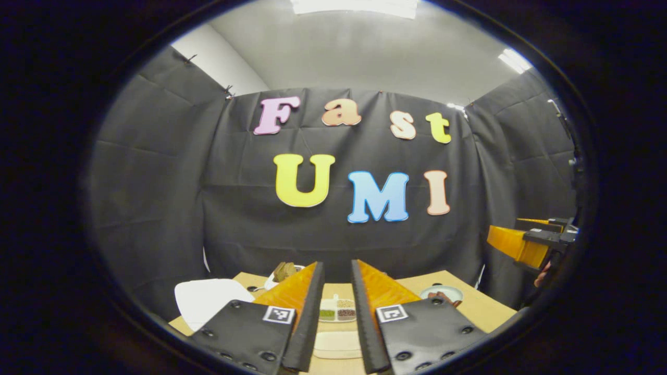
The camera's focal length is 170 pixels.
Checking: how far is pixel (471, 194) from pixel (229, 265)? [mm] 1690
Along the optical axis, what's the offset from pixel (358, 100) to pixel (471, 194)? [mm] -184
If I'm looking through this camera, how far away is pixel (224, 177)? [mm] 896
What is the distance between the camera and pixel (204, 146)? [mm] 840
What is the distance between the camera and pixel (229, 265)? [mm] 834
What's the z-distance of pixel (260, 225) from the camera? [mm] 887
